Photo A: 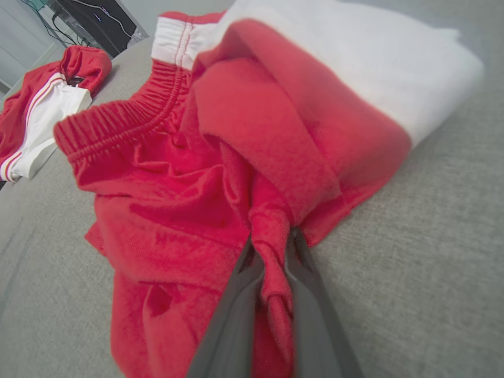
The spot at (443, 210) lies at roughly 7.9cm from the camera.
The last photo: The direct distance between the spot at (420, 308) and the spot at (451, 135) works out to 6.4cm.
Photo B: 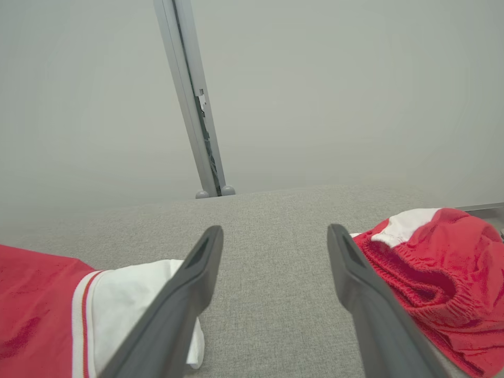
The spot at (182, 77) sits 63.4cm from the camera.
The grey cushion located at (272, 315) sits 21.4cm from the camera.
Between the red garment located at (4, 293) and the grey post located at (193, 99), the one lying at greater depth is the grey post.
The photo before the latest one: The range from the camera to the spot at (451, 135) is 9.2cm.
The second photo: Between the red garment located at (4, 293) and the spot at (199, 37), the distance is 57.6cm.
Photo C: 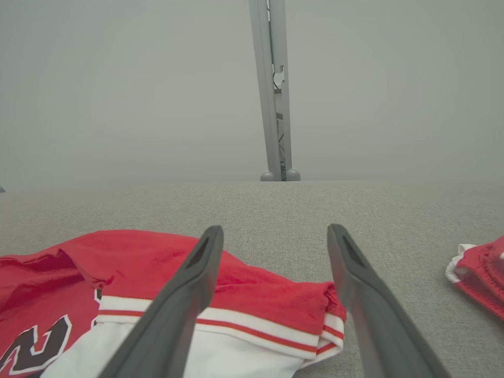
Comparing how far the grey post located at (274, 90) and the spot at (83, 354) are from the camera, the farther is the grey post located at (274, 90).
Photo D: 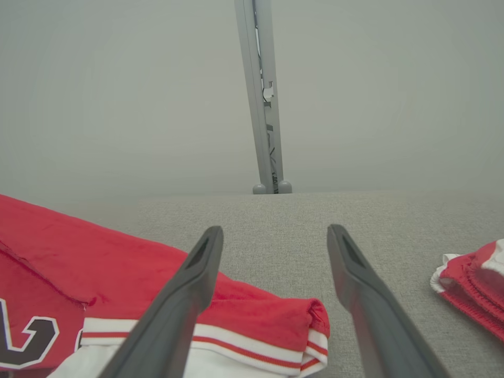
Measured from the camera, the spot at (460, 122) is 58.9cm away.
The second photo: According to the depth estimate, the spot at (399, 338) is 5.6cm from the camera.
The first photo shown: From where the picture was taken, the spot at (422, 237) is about 7.8cm away.
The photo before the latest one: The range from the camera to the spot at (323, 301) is 15.2cm.
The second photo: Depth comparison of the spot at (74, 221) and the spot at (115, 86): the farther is the spot at (115, 86).
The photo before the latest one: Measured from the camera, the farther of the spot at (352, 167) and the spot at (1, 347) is the spot at (352, 167).
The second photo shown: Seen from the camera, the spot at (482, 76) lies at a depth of 62.6cm.
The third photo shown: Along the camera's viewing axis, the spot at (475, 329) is 17.3cm out.
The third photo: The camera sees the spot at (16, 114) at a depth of 78.6cm.
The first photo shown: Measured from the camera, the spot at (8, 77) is 220.2cm away.
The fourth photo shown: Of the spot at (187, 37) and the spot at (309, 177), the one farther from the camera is the spot at (309, 177).
